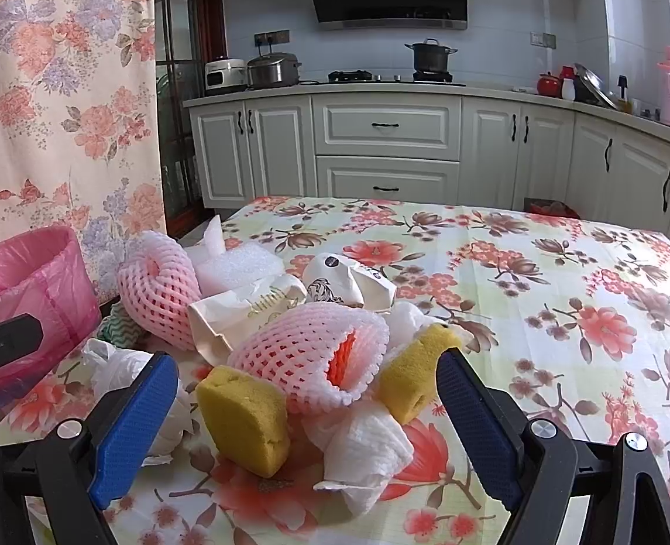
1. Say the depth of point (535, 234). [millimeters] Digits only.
479
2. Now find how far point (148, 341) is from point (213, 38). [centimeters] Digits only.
250.0
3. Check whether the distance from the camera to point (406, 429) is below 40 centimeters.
Yep.
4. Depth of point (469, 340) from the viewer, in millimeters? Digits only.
301
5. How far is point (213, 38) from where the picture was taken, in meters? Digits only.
2.029
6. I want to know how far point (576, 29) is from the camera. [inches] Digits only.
57.6
